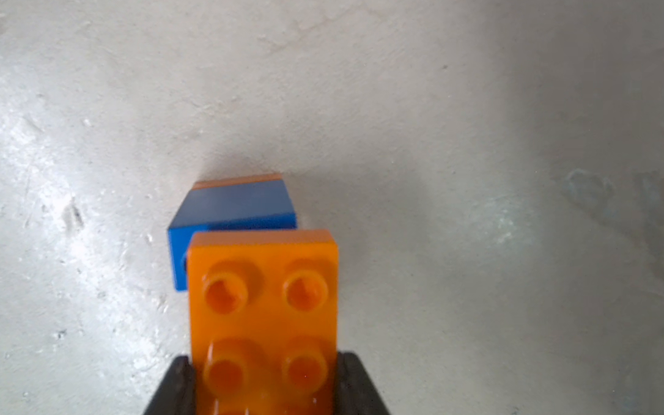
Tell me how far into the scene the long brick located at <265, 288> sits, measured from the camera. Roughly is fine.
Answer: 4 in
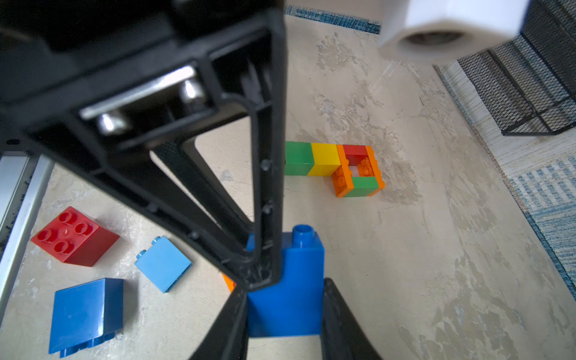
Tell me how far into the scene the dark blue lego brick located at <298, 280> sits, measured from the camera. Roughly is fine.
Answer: 3 in
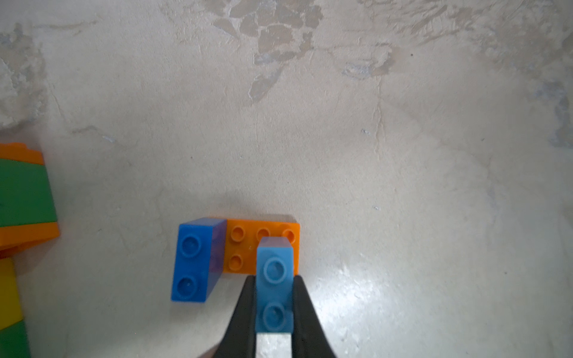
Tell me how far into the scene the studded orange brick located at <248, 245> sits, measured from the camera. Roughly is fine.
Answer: 5 in
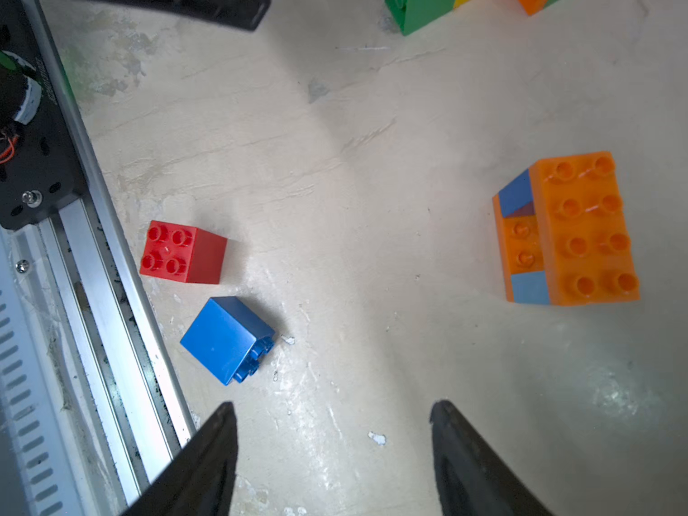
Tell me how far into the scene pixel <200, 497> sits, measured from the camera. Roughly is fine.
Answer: 3 in
